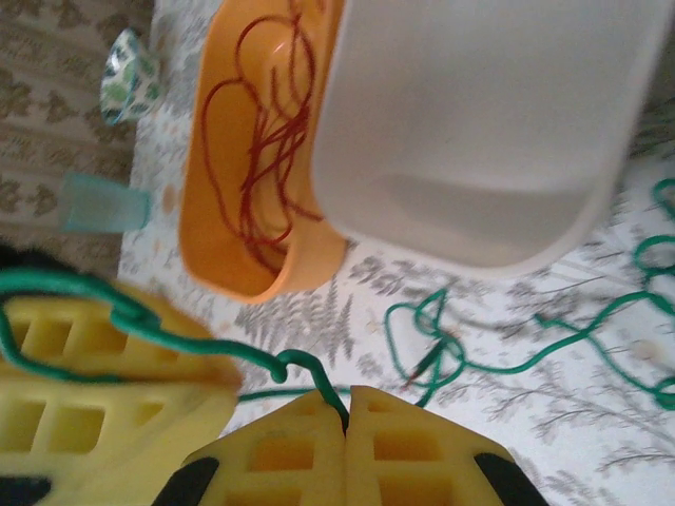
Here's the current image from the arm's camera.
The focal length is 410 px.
How far is the pale teal cup seen at (99, 202) from where the picture was taken?
Answer:
51.5 centimeters
Camera distance of the orange tray seen at (207, 232)?
Answer:
37.7 centimeters
what's the real distance the white tray seen at (476, 115) to the flowered table seen at (591, 422)
Answer:
17.9 centimeters
Relative to the camera, is the flowered table seen at (591, 422) nearer than the white tray seen at (476, 115)?
Answer:
yes
How far from the pale teal cup seen at (99, 202) is the surface at (300, 227)?
Answer:
38.1 centimeters
